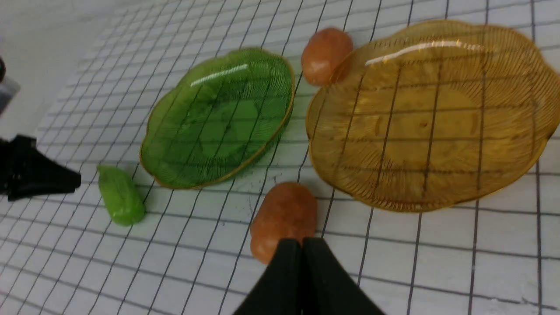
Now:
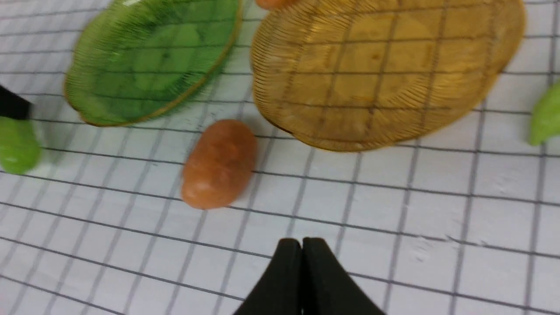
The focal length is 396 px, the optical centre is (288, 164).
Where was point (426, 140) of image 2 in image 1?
[486, 201]
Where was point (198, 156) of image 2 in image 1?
[266, 215]
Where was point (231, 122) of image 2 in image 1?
[292, 185]
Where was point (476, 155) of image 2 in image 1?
[538, 217]
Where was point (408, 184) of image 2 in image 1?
[474, 245]
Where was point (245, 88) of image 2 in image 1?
[302, 154]
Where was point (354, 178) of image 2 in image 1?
[417, 239]
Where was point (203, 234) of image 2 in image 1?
hidden
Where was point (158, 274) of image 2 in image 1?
out of view
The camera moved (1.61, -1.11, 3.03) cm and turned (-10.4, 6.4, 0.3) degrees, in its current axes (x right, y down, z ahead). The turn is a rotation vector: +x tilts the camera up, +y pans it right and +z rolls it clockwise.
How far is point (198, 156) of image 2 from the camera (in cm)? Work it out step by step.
In image 1: (266, 215)
Lens distortion: small
With the camera's turn undone = (266, 215) rotated by (10.4, -6.4, -0.3) degrees = (221, 143)
Disparity in x = 221 - 198 = 23 px
Pixels from centre = 221 - 288 = -67 px
Depth = (focal length · move right - pixels from centre · move ahead) / disparity = (396 · 1.61 - (-67) · 3.03) / 23 = (637.56 - (-203.01)) / 23 = 840.57 / 23 = 36.5 cm
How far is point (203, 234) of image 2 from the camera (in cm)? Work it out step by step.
In image 1: hidden, so can't triangulate
Estimated depth ≈ 39.4 cm
